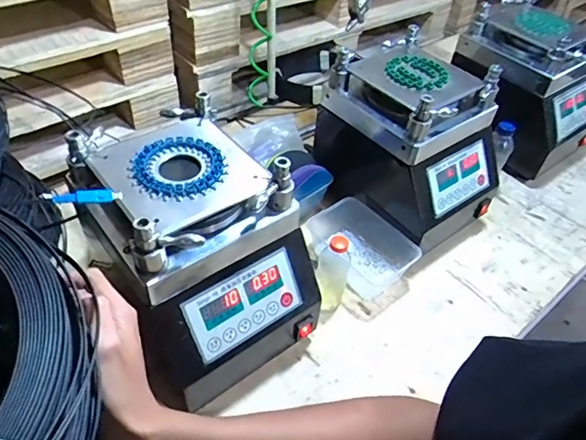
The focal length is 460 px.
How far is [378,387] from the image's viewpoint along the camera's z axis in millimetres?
682

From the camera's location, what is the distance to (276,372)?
687 mm

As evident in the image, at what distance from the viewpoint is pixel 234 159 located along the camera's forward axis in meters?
0.577

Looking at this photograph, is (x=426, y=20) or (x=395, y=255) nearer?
(x=395, y=255)

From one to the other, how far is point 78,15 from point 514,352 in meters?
0.975

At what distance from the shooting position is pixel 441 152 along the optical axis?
77.3 cm

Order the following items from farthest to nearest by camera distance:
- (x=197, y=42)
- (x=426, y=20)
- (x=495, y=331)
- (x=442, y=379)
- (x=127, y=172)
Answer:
(x=426, y=20) → (x=197, y=42) → (x=495, y=331) → (x=442, y=379) → (x=127, y=172)

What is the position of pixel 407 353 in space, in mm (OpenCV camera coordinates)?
(180, 209, 726)

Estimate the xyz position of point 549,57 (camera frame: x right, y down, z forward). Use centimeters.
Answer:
(54.3, -34.3, 97.8)

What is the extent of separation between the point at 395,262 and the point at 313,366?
25.7 cm

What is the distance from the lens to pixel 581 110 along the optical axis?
3.570 feet

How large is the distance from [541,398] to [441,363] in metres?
0.393

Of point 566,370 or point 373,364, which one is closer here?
point 566,370

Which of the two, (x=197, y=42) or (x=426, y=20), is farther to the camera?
(x=426, y=20)

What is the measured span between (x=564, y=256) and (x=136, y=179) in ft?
2.750

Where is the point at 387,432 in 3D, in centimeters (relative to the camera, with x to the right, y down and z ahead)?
(8.0, 18.0, 39.2)

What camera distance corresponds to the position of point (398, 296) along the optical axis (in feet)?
2.616

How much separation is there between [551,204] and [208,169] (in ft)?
2.809

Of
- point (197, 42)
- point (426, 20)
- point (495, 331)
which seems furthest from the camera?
point (426, 20)

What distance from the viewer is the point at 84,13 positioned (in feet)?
3.135

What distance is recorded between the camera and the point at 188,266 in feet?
1.660

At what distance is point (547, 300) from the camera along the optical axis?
0.840m

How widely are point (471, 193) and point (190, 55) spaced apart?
70.1 cm
